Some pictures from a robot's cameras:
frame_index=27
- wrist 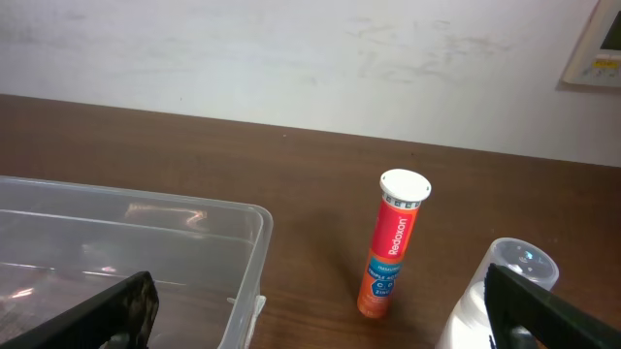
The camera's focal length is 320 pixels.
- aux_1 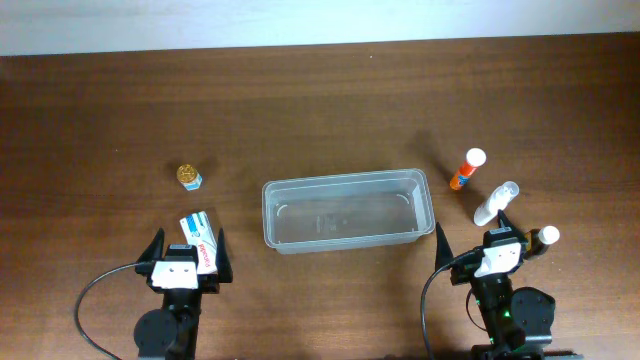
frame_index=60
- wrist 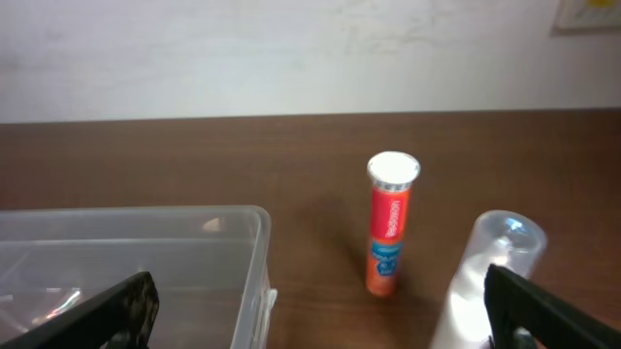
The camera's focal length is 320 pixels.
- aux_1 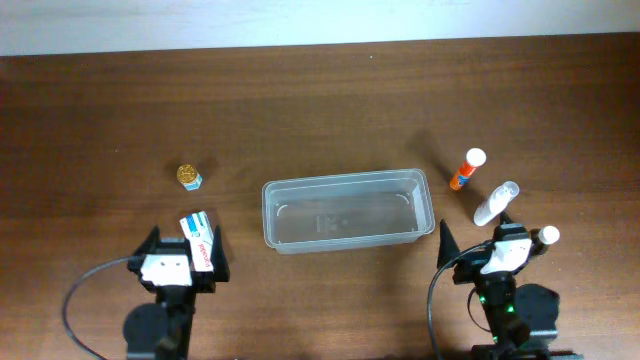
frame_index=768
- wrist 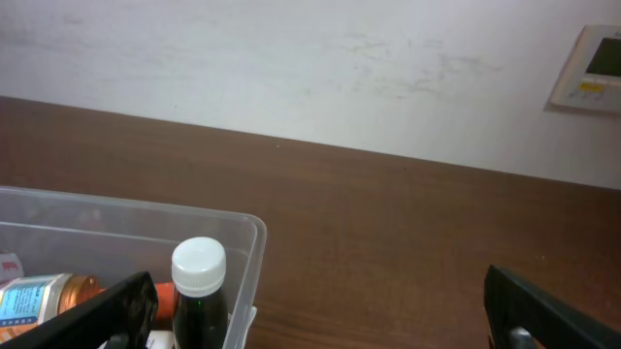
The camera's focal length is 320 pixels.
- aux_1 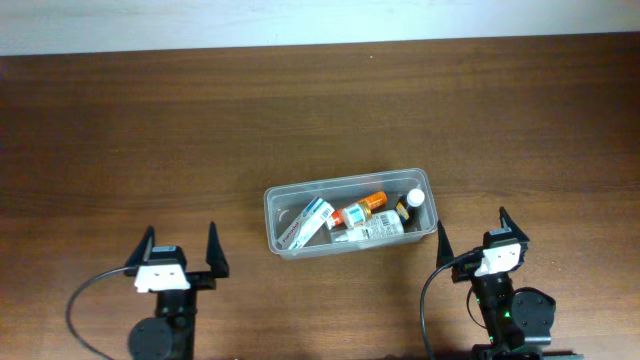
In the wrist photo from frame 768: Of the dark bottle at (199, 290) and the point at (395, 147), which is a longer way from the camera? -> the point at (395, 147)
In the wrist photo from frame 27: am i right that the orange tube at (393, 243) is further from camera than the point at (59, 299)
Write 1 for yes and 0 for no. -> 0
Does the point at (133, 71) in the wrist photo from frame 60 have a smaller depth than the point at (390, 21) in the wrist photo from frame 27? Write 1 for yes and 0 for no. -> 0
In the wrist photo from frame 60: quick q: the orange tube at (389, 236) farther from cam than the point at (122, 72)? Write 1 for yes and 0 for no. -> 0
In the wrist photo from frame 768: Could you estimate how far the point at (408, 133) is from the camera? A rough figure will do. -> 60 cm
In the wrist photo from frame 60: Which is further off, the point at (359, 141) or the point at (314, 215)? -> the point at (359, 141)
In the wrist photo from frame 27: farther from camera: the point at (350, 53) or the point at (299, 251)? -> the point at (350, 53)
